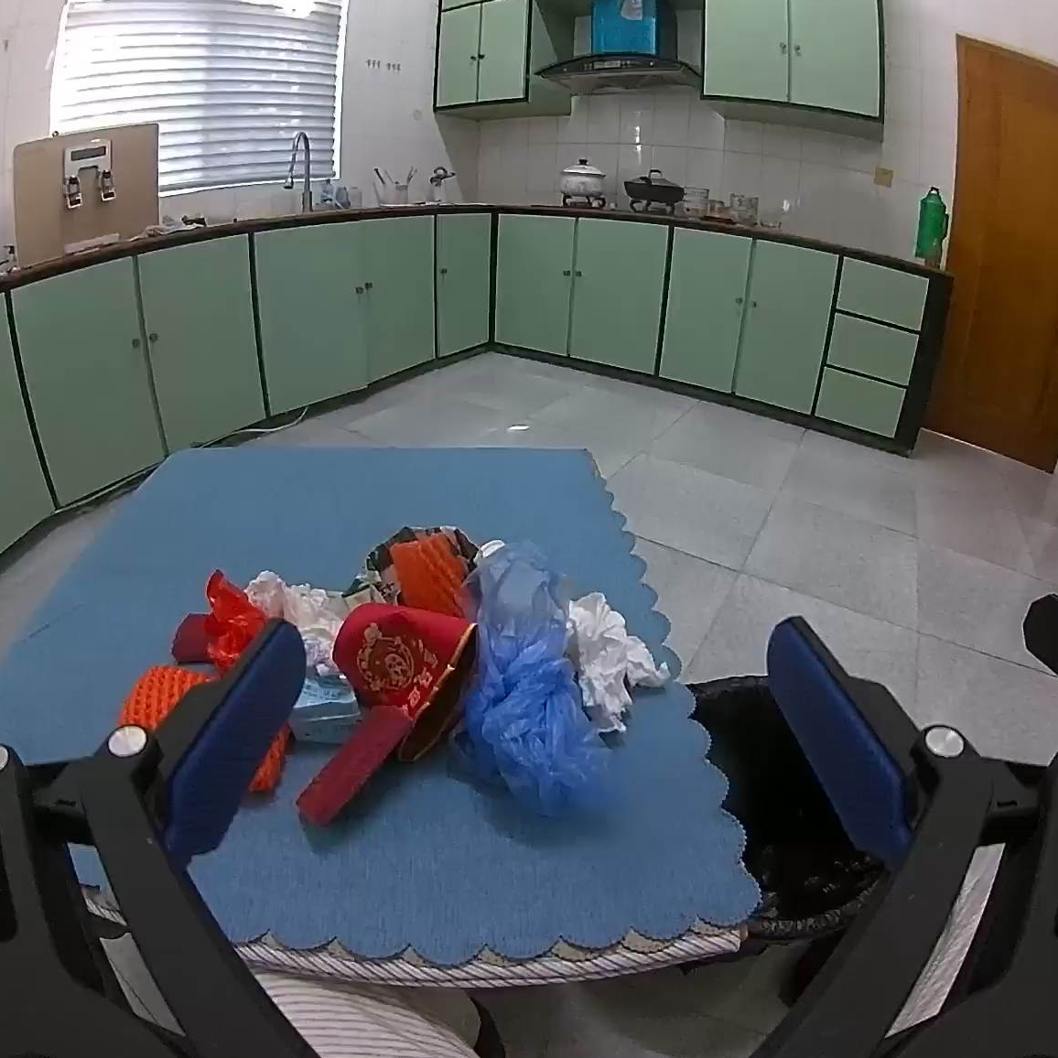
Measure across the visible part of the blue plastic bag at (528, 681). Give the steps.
Real size ≈ 6.5 cm
Opposite edges: (465, 697), (577, 669)
Size in the image = sqrt((577 - 465)^2 + (697 - 669)^2) = 115 px
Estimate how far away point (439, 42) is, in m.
2.490
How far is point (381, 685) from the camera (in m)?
0.326
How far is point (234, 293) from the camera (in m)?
1.635
